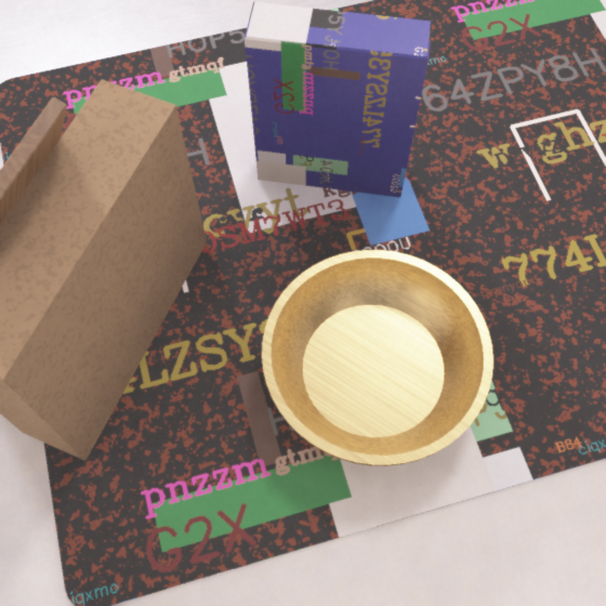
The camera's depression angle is 64 deg.
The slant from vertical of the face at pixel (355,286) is 41 deg.
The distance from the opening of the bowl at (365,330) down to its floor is 0.021 m.
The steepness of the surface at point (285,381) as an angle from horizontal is 55 deg.
